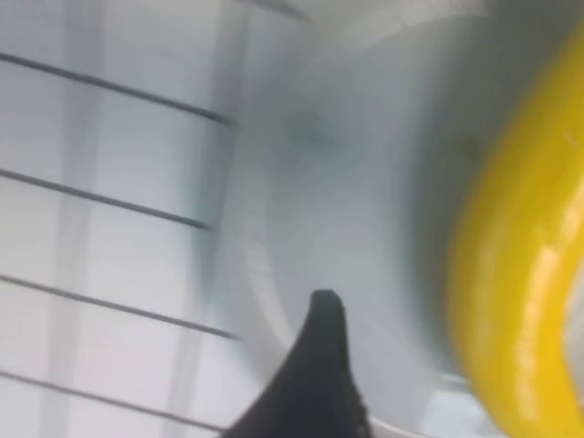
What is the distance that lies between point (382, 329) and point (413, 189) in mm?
58

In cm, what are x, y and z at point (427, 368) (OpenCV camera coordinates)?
(5.8, 5.8, 22.5)

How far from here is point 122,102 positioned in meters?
0.197

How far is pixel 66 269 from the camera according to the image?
8.40 inches

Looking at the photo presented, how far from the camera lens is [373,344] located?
0.222 metres

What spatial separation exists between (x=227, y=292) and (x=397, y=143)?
8.7 centimetres

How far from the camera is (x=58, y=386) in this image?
0.736 ft

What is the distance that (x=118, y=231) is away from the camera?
0.210m

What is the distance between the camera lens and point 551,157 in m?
0.168

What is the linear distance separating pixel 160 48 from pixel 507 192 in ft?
0.412

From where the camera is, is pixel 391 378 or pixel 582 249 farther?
pixel 391 378

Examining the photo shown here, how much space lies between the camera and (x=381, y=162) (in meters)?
0.205

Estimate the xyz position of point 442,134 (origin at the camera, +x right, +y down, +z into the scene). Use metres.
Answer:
(0.058, -0.033, 0.203)

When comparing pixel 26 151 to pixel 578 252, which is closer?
pixel 578 252

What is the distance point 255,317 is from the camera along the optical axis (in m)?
0.221

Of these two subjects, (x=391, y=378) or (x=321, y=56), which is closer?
(x=321, y=56)

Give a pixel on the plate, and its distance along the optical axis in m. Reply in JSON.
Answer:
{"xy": [365, 182], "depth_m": 0.206}

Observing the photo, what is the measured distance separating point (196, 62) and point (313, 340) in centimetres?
13.1
